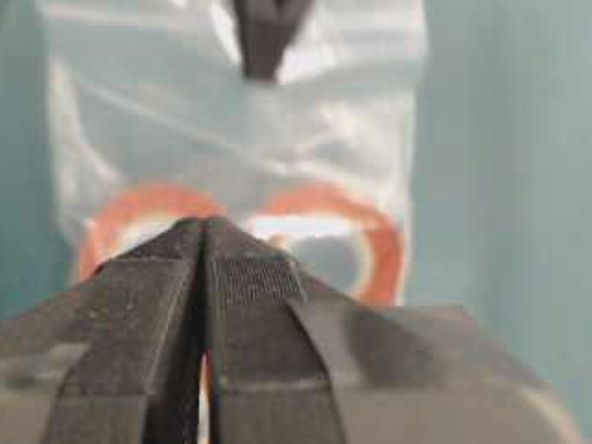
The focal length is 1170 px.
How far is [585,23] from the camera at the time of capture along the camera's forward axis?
0.625m

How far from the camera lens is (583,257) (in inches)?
19.94

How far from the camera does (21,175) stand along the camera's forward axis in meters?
0.499

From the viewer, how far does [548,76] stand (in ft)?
1.936

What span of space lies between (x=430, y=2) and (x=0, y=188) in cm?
25.6

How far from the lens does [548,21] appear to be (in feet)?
2.042

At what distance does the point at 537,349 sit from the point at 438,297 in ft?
0.144

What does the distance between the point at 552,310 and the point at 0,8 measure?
11.99 inches

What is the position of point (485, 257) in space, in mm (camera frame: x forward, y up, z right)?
(499, -15, 80)

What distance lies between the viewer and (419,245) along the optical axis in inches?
19.64

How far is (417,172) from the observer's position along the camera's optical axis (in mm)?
530

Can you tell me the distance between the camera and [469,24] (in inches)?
24.07

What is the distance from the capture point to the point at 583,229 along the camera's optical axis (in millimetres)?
518

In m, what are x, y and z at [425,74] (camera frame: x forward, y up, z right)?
(0.579, 0.073, 0.063)

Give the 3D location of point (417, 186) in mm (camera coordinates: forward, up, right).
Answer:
(523, 16, 54)

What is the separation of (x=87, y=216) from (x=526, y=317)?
184 millimetres
